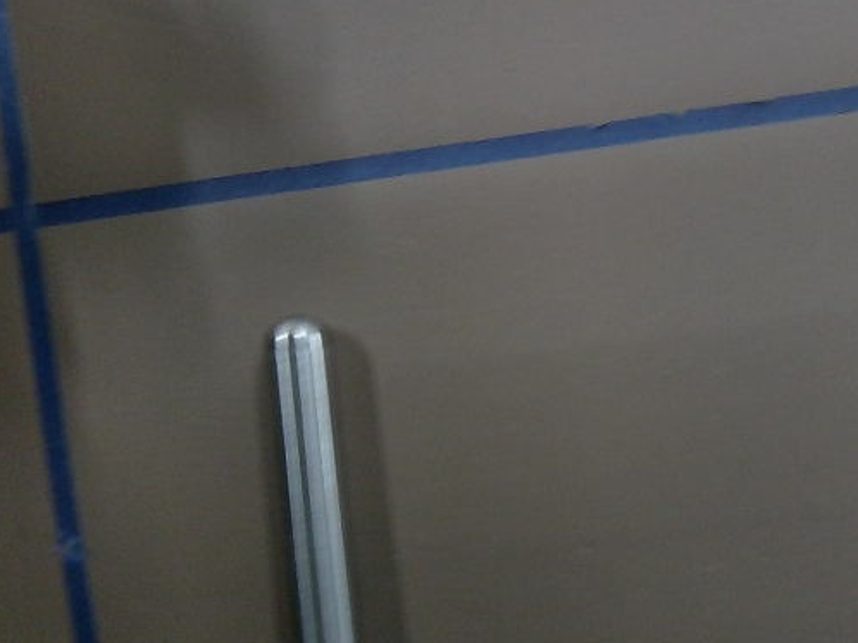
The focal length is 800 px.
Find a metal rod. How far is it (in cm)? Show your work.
Pixel: (314, 495)
Edge pixels: (289, 505), (340, 500)
Apparent size = √((340 - 289)² + (505 - 500)²) = 51 px
Physical size ≈ 1.9 cm
Depth = focal length × physical size / apparent size = 800 × 1.9 / 51 = 29.8 cm
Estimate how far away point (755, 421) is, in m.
0.307
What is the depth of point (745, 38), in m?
0.310
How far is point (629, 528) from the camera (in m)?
0.309
